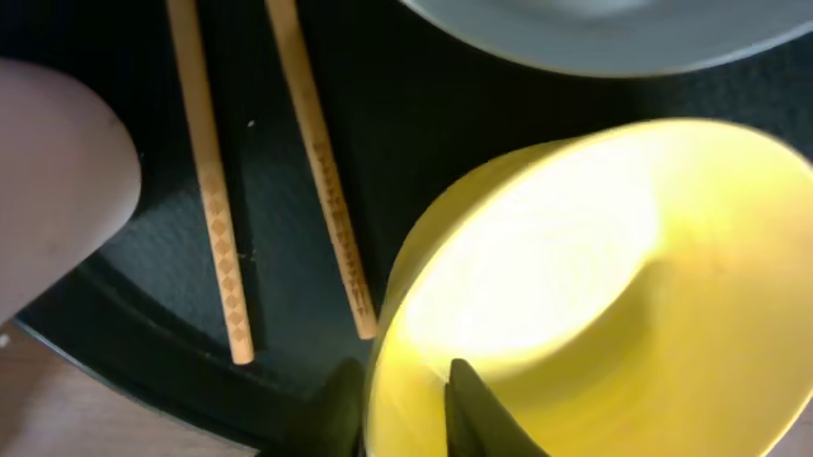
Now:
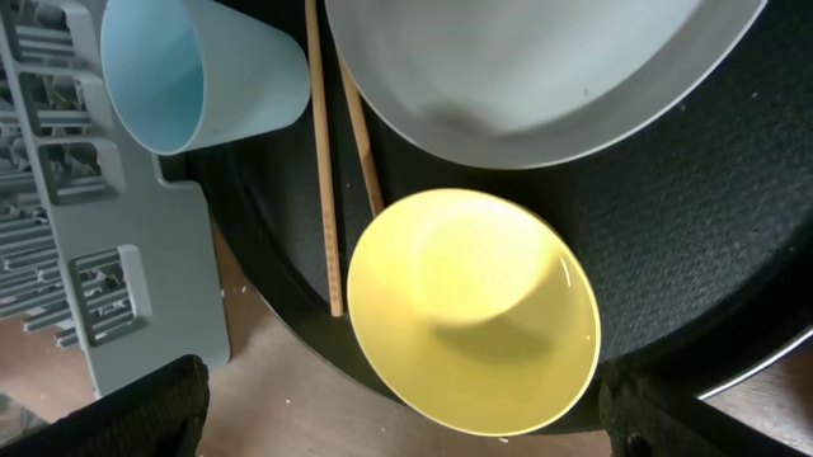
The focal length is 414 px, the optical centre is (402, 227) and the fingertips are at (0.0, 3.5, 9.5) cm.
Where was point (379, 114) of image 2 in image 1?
out of view
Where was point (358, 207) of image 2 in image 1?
[273, 159]
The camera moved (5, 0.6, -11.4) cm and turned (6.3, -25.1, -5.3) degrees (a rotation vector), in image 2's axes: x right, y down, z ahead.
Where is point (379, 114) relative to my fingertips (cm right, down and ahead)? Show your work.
In image 1: out of view, so can't triangulate
Estimated depth ≈ 21.2 cm
Right of the camera = (x - centre x) × depth / focal length = (379 - 402) × 21.2 / 414 = -1.2 cm
Down from the camera = (y - centre y) × depth / focal length = (114 - 227) × 21.2 / 414 = -5.8 cm
Offset = (right, down, depth) - fingertips = (-1.2, -5.8, 21.2) - (0.0, 3.5, 9.5) = (-1.2, -9.3, 11.7) cm
Between the fingers? no
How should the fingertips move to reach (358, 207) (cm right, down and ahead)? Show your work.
In image 1: (273, 159)
Lens distortion: small
With the camera's turn undone = (273, 159) rotated by (-6.3, 25.1, 5.3) degrees = (463, 204)
Disparity in x = 463 - 358 = 105 px
Pixels from centre = 463 - 402 = 61 px
Depth = (focal length × move right - pixels from centre × move ahead) / disparity = (414 × 5 - 61 × (-11.4)) / 105 = (2070 - (-695.4)) / 105 = 2765.4 / 105 = 26.3 cm
Right of the camera = (x - centre x) × depth / focal length = (358 - 402) × 26.3 / 414 = -2.8 cm
Down from the camera = (y - centre y) × depth / focal length = (207 - 227) × 26.3 / 414 = -1.3 cm
Offset = (right, down, depth) - fingertips = (-2.8, -1.3, 26.3) - (0.0, 3.5, 9.5) = (-2.8, -4.8, 16.8) cm
Between the fingers? no
